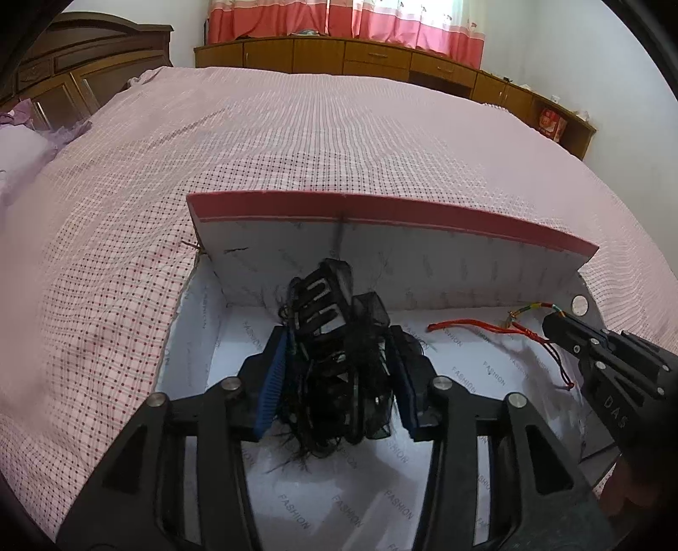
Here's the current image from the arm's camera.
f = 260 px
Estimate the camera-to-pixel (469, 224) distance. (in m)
0.122

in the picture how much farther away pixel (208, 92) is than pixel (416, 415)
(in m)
0.491

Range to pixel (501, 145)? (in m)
0.467

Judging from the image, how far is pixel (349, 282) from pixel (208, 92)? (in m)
0.778

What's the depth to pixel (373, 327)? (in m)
0.101

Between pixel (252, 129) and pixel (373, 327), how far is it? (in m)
0.390

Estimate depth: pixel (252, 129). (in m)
0.360

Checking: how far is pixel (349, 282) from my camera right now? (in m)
0.112

